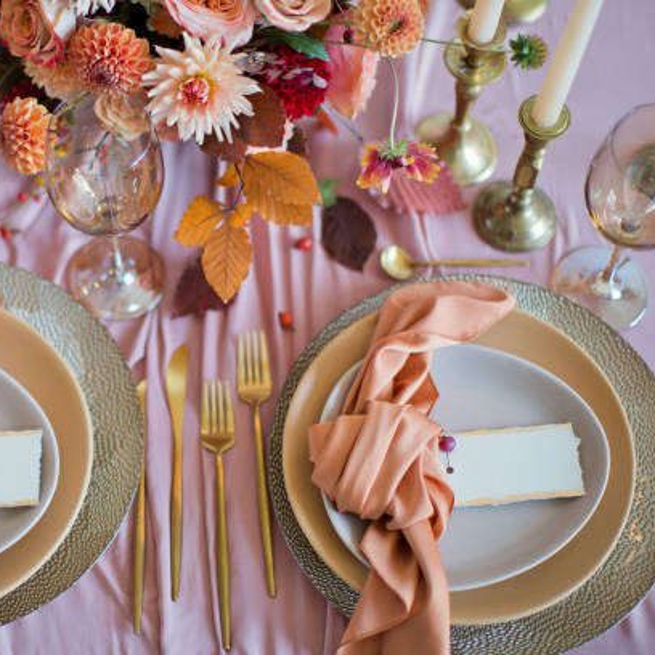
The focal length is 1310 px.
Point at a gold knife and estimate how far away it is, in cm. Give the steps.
Position in the image: (175, 408)
Endpoints: (175, 598), (179, 347)
Apparent size = √((179 - 175)² + (598 - 347)²) = 251 px
Real size ≈ 21.2 cm
Depth = focal length · real size / apparent size = 1310 · 21.2 / 251 = 110.6 cm
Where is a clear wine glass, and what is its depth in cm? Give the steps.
Position in the image: (108, 199)
Endpoints: (95, 97), (121, 317)
Apparent size = √((121 - 95)² + (317 - 97)²) = 222 px
Real size ≈ 17.6 cm
Depth = focal length · real size / apparent size = 1310 · 17.6 / 222 = 103.9 cm
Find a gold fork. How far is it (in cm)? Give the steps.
Position in the image: (219, 445)
Endpoints: (215, 384), (228, 647)
Apparent size = √((228 - 215)² + (647 - 384)²) = 263 px
Real size ≈ 21.8 cm
Depth = focal length · real size / apparent size = 1310 · 21.8 / 263 = 108.6 cm
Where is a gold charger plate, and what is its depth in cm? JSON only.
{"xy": [570, 562], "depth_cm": 97.9}
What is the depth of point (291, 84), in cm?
100.8
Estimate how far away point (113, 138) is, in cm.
104.1
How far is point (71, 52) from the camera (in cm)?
98.4
